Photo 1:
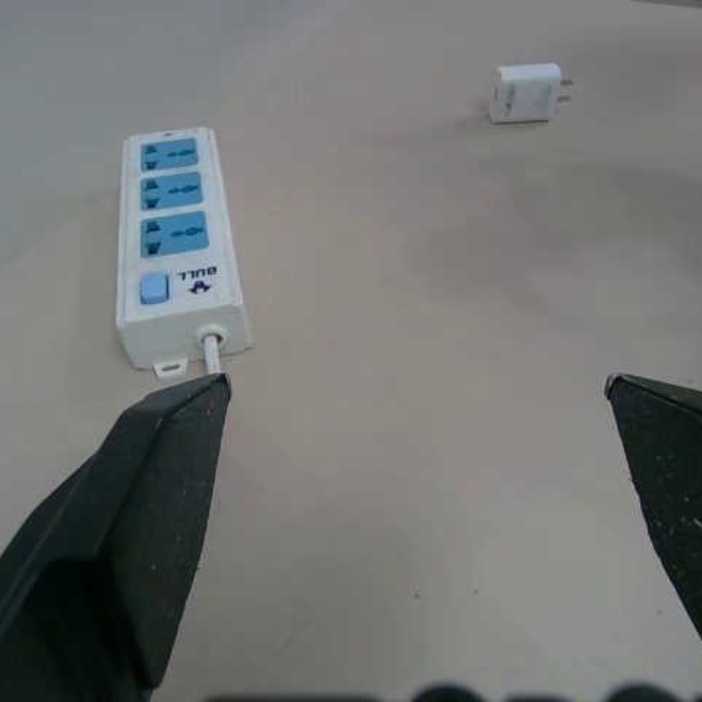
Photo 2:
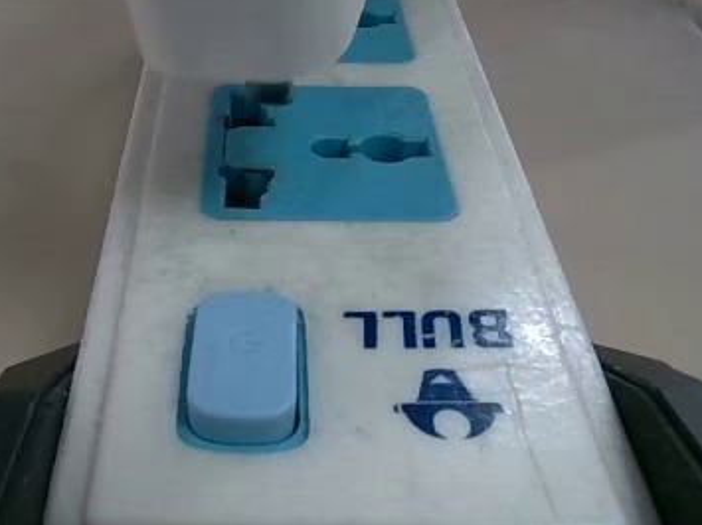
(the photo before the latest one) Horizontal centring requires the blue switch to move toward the right.
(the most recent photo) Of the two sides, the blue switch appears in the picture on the left.
